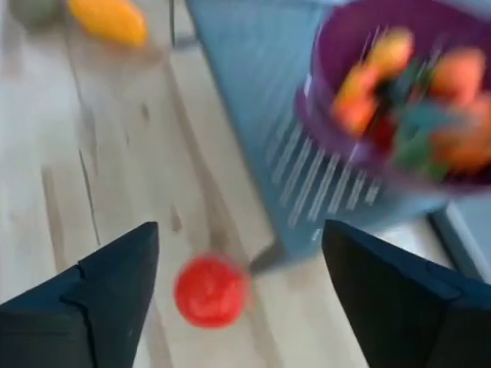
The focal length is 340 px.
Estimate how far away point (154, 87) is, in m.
0.42
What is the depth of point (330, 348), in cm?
32.7
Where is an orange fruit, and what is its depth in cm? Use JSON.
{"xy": [110, 18], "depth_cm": 40.1}
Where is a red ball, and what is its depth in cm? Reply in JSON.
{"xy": [213, 281], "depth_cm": 25.7}
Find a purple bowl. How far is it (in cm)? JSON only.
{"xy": [451, 29], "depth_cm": 23.2}
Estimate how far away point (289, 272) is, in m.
0.35
